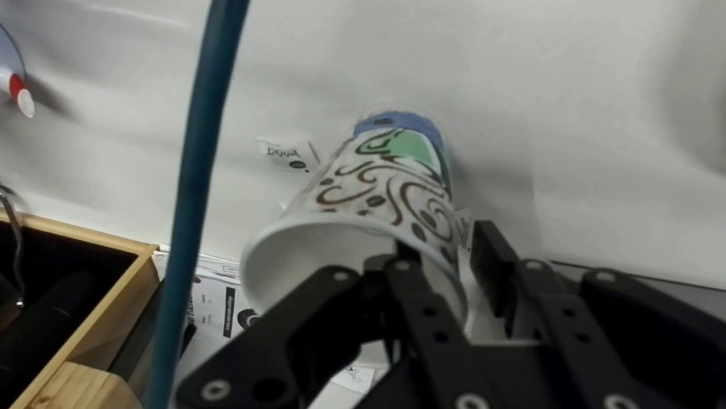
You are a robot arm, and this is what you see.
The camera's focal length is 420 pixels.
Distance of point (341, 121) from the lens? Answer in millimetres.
Point (341, 121) lies at roughly 240mm from the camera.
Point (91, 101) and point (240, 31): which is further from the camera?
Between point (91, 101) and point (240, 31), the more distant from the lens is point (91, 101).
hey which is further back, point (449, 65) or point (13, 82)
Checking point (449, 65) against point (13, 82), the farther from the camera turns out to be point (13, 82).
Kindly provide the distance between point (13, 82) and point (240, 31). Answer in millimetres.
Measured point to point, point (13, 82) and point (240, 31) are 231mm apart.
